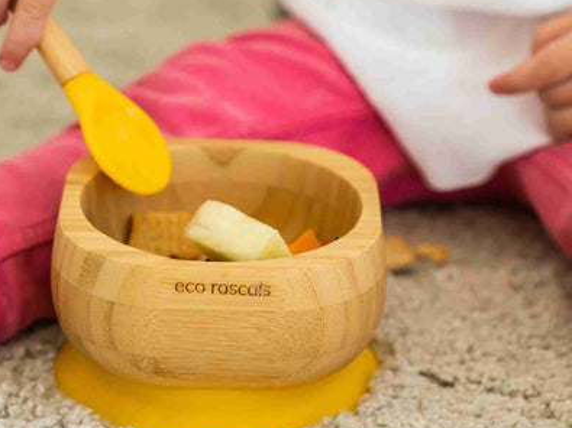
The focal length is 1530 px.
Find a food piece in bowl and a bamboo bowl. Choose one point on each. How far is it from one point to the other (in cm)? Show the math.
Food piece in bowl: pixel (233, 234), depth ≈ 53.7 cm
Bamboo bowl: pixel (223, 297), depth ≈ 51.0 cm
Difference across the image ≈ 2.0 cm
Depth difference = 53.7 - 51.0 = 2.7 cm
Straight-line distance = √(difference across the image² + depth difference²) = √(2.0² + 2.7²) = 3.4 cm
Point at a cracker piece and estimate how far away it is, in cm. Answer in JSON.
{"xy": [164, 234], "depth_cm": 58.8}
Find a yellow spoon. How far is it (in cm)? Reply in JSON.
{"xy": [109, 119], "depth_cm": 59.6}
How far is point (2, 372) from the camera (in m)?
0.582
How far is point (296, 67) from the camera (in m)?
0.697
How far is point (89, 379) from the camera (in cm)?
56.3
